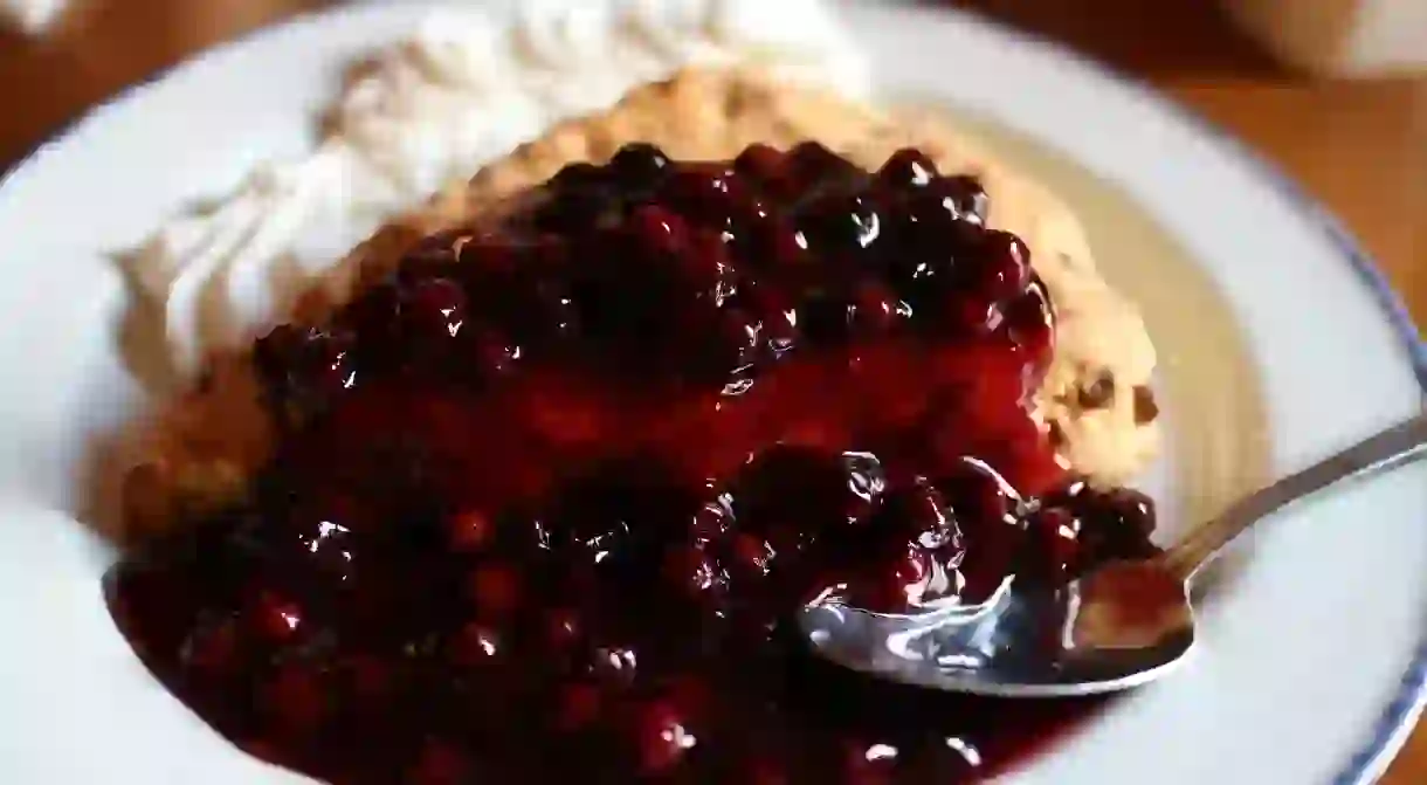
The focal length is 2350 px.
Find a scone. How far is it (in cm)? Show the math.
Position in the image: (718, 128)
Endpoints: (169, 413), (1082, 241)
Span in pixels = sqrt((1082 - 169)^2 + (413 - 241)^2) = 929 px
Real span: about 11.5 cm
Depth = focal length * real span / span in pixels = 2350 * 11.5 / 929 = 29.1 cm
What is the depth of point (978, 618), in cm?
25.5
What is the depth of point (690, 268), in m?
0.265
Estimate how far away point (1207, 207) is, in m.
0.308
